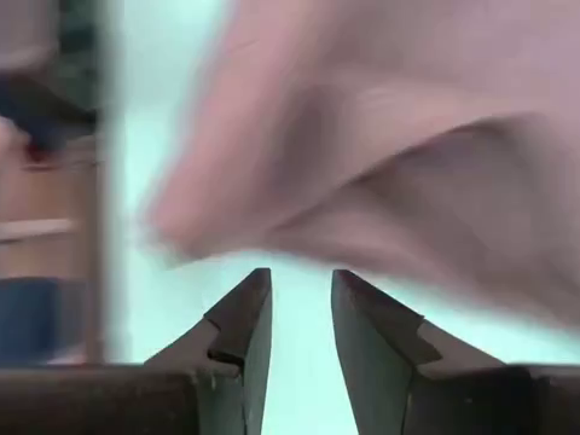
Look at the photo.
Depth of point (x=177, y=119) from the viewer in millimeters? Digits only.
174
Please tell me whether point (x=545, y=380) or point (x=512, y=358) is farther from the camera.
point (x=512, y=358)
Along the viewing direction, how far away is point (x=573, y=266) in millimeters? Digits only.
155
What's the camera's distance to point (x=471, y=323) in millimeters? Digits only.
157
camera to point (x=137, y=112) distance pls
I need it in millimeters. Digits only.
175
